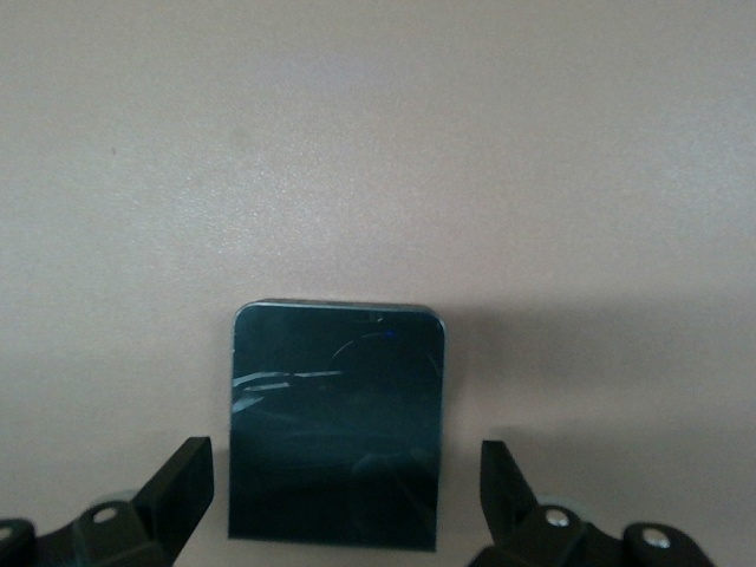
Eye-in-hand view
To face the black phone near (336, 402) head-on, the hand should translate 5 mm to the left and 20 mm up.
